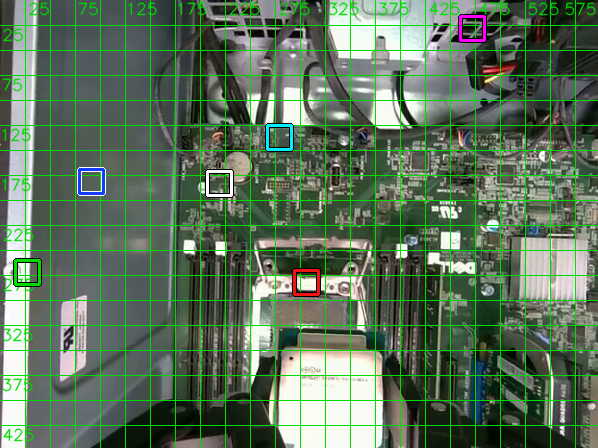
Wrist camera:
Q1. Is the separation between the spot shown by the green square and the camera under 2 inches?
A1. nope

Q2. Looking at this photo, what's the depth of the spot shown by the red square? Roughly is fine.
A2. 10 inches

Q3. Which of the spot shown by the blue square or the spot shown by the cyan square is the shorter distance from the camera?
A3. the spot shown by the blue square

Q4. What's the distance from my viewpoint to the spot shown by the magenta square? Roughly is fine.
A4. 9 inches

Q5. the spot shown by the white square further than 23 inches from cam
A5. nope

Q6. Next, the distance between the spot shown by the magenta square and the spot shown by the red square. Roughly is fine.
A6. 8 inches

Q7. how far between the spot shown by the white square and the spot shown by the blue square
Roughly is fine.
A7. 4 inches

